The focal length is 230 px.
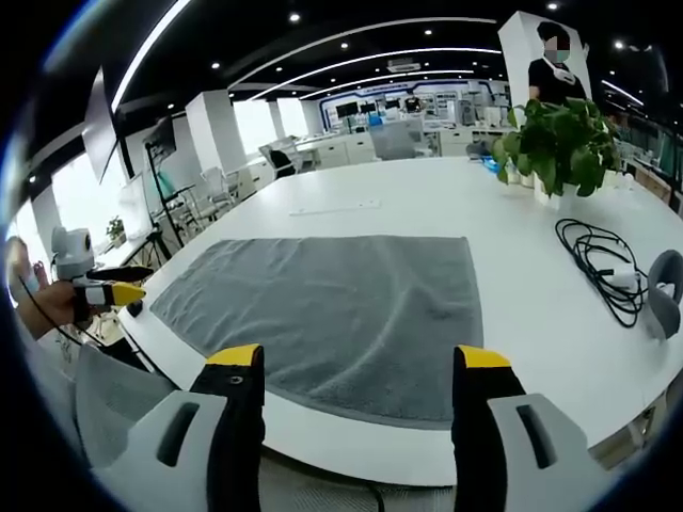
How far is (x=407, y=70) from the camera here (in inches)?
195.00

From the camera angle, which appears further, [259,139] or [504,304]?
[259,139]

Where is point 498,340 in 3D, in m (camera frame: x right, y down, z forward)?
(0.176, 0.111, 0.214)

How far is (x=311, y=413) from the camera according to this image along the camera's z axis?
192 millimetres

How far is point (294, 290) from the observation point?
37.2cm

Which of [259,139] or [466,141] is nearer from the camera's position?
[466,141]

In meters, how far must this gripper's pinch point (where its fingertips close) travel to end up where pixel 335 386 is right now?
0.136

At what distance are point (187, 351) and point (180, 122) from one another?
5675mm

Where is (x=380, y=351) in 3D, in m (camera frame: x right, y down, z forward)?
(0.032, 0.122, 0.246)

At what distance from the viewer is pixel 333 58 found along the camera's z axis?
3.962 m

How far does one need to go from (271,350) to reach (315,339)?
0.064m

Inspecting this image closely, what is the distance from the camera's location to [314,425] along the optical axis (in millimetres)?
179

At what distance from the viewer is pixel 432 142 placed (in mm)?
2433

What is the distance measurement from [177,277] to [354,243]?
1.725 ft

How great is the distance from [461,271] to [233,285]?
0.436 meters

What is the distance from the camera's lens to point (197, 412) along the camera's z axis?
0.141 feet

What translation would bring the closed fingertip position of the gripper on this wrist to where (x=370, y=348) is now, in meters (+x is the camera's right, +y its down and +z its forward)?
(0.010, 0.065, 0.125)

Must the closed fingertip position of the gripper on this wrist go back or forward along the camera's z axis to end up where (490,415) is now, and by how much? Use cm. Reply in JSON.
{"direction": "back", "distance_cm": 7.9}

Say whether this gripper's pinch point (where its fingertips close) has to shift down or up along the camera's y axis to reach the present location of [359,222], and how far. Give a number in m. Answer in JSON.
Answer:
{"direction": "up", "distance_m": 0.119}

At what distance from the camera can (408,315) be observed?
11.21 inches

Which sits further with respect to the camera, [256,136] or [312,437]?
[256,136]

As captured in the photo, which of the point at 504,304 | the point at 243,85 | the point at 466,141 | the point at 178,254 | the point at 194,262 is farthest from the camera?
the point at 243,85

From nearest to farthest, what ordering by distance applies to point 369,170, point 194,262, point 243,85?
point 194,262 → point 369,170 → point 243,85

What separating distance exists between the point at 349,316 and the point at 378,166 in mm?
860

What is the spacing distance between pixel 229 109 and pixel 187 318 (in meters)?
5.128

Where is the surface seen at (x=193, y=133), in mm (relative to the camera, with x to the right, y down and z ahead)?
(-3332, -2402, 3370)

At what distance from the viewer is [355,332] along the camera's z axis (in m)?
0.278
